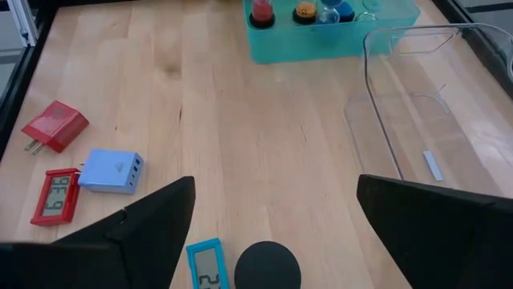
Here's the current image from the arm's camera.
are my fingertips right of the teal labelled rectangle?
Yes.
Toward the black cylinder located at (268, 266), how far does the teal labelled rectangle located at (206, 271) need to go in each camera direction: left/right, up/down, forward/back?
Right 5.8 centimeters, up 4.2 centimeters, back 7.6 centimeters.
